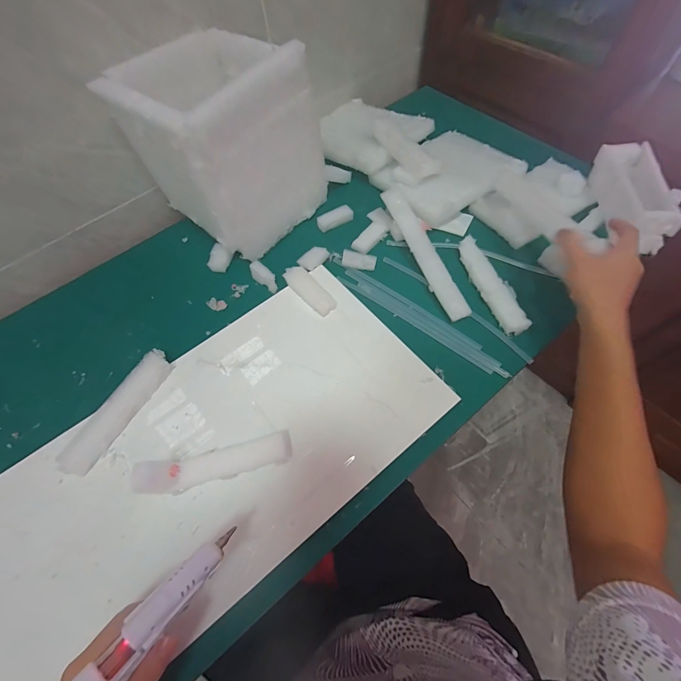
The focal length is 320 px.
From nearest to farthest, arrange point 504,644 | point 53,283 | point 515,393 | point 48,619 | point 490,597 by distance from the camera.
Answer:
point 48,619 < point 504,644 < point 490,597 < point 53,283 < point 515,393

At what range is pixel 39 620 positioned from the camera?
0.34 metres

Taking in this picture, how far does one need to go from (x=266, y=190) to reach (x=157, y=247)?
24.5cm

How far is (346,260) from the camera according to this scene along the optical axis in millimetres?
529

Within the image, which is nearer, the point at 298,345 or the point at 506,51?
the point at 298,345

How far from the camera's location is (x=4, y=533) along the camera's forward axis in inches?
15.07

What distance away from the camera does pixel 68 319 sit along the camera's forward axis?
20.87 inches

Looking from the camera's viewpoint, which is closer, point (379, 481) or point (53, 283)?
point (379, 481)

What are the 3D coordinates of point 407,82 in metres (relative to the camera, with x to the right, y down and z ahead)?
(0.169, -0.647, 0.813)

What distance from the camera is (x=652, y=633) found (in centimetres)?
21.0

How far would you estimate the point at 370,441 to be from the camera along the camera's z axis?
402mm

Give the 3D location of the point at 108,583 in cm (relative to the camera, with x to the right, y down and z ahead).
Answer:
(-24.7, 25.9, 34.7)

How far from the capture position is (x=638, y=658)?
0.20 metres

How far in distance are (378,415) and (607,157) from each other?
540mm

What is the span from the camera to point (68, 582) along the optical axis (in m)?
0.35

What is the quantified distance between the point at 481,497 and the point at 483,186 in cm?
92.3

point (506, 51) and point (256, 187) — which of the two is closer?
point (256, 187)

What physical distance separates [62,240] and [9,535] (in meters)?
0.45

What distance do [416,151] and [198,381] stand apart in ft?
1.61

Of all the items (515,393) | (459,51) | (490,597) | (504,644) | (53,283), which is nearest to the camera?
(504,644)

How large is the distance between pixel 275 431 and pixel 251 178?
35.2cm

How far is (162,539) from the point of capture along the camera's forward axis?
362 mm

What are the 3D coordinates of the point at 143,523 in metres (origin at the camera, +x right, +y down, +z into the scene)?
(-0.226, 0.210, 0.373)
